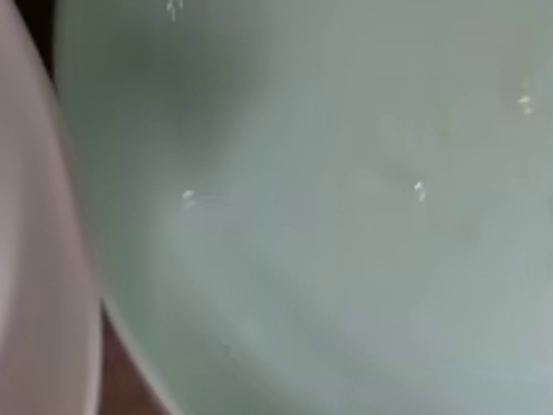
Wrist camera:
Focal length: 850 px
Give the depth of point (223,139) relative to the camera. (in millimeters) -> It's roughly 144 millimeters from the lens.
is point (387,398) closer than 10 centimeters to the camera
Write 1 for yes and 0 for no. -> 0
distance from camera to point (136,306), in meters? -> It's roughly 0.14 meters from the lens.
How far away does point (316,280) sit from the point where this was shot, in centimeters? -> Looks like 15 centimeters.
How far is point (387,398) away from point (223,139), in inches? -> Estimated: 2 inches.
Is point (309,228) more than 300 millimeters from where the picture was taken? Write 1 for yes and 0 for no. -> 0
